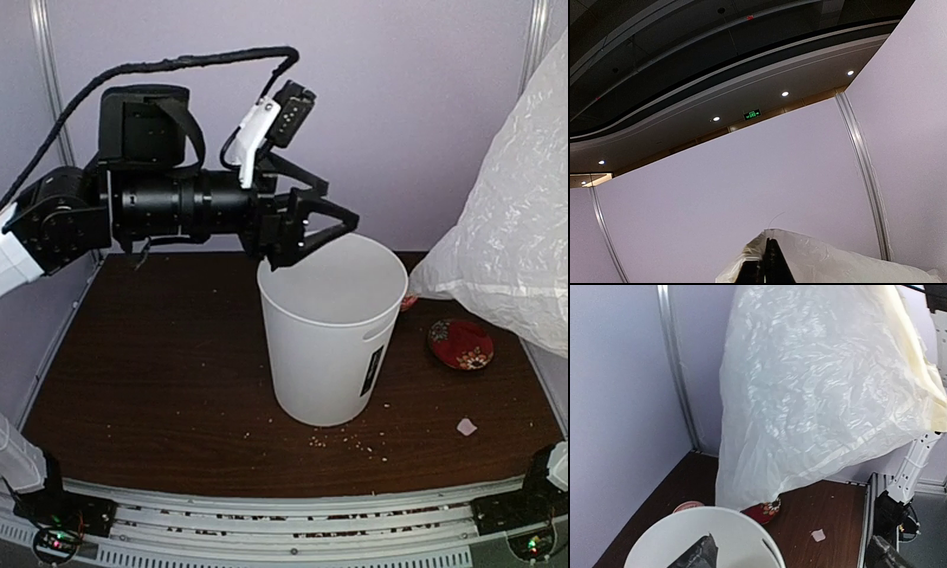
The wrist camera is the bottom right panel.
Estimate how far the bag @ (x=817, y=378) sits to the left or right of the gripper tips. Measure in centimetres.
right by 3.1

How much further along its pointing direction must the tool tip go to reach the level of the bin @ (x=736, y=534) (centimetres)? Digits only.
16.1

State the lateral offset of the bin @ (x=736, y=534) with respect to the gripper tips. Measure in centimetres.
left by 8.3

